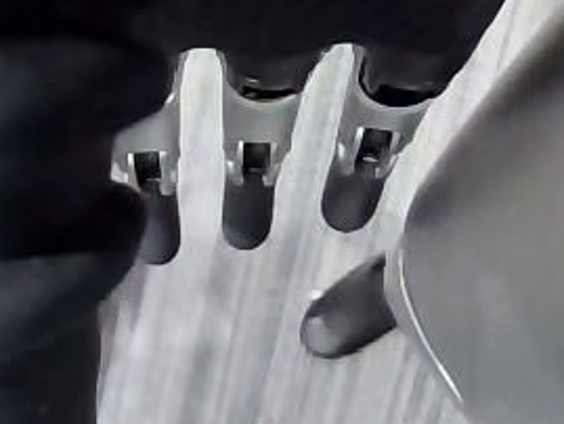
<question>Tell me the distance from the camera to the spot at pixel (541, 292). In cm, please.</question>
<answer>9.9</answer>
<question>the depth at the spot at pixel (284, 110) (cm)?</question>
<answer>14.3</answer>
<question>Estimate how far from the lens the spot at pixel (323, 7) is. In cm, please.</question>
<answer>7.7</answer>
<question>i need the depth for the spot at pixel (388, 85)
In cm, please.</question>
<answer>12.5</answer>
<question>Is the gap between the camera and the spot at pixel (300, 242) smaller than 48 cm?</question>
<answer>nope</answer>
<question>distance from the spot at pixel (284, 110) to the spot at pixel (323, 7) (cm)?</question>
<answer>6.5</answer>
